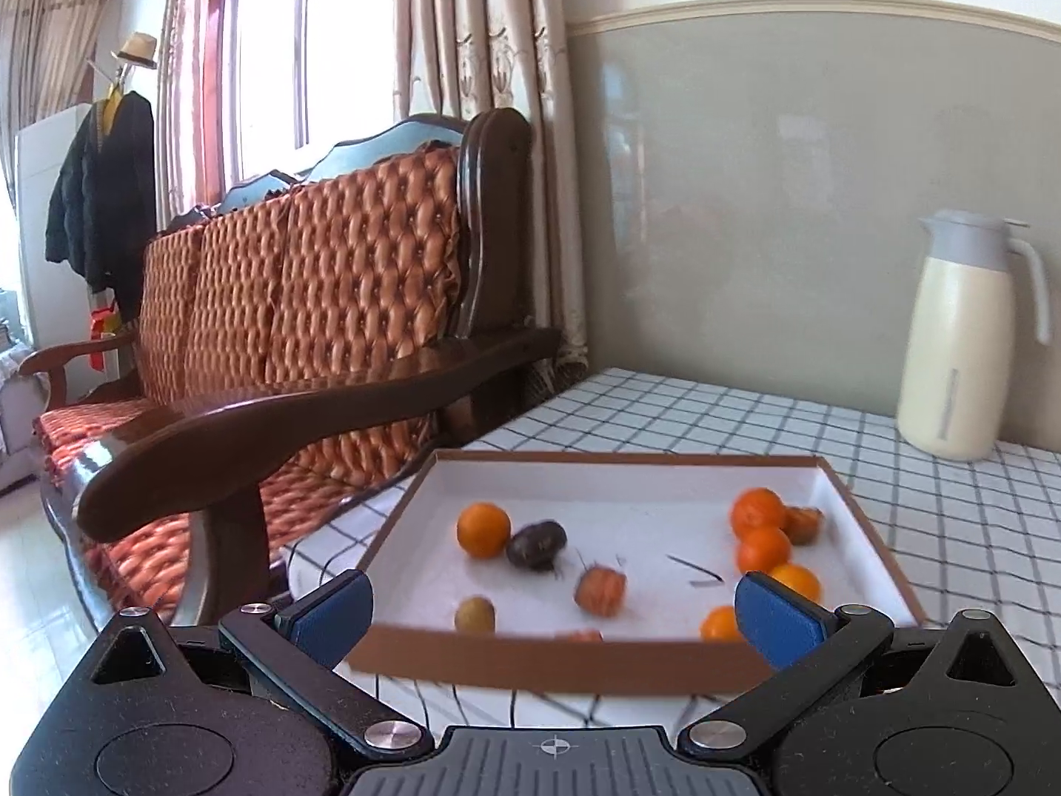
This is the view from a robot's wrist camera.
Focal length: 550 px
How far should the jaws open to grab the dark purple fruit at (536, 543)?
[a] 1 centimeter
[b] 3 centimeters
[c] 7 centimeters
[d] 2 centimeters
b
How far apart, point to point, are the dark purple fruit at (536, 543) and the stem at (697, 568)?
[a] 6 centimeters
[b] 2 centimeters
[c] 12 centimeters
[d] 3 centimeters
c
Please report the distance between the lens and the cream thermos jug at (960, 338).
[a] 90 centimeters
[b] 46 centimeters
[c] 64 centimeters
b
